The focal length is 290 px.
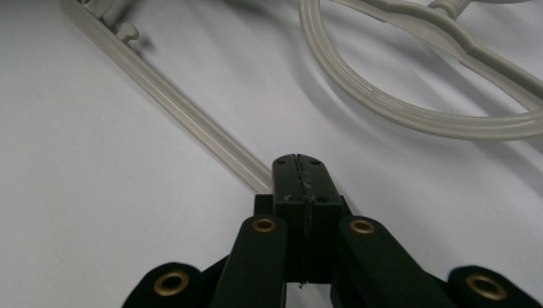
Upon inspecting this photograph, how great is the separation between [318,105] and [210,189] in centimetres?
6.6

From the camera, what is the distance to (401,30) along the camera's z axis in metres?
0.163

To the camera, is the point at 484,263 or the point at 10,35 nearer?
the point at 484,263

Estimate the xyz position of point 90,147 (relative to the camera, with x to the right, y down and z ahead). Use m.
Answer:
(-0.086, -0.003, 0.137)

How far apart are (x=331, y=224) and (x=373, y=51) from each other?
0.392 feet

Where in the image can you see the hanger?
(412,110)

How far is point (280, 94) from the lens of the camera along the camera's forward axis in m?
0.146

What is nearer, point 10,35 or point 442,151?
point 442,151

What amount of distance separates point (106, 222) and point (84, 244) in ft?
0.037

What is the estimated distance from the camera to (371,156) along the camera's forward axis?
0.425ft

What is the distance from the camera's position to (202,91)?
14.8cm

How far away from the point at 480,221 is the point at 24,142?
20.7cm

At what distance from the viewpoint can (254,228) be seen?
0.211ft

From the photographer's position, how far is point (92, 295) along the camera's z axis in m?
0.109

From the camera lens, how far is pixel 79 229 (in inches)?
4.73

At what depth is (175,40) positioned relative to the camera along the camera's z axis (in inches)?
6.49

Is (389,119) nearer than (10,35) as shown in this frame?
Yes

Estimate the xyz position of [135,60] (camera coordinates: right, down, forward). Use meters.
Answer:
(-0.074, -0.051, 0.158)
